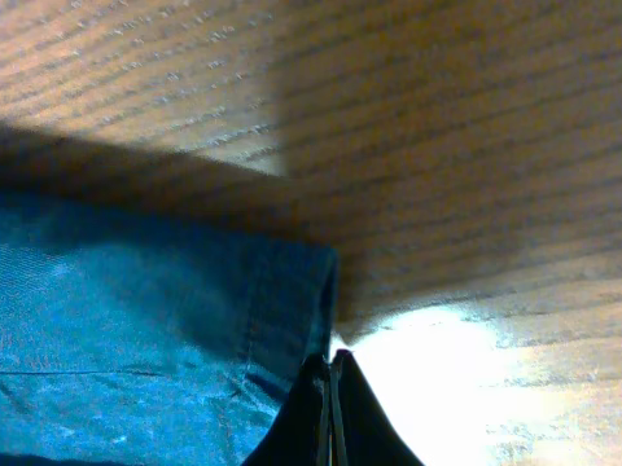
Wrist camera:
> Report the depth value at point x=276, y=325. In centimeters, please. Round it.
Approximately 10 centimeters.
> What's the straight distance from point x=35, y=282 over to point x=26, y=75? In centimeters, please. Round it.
Approximately 5 centimeters.
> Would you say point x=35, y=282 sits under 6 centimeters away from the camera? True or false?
false
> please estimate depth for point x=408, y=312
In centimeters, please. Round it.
10 centimeters or so.
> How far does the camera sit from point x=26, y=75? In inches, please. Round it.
Roughly 4 inches.
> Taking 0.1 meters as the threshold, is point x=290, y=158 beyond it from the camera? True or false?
false
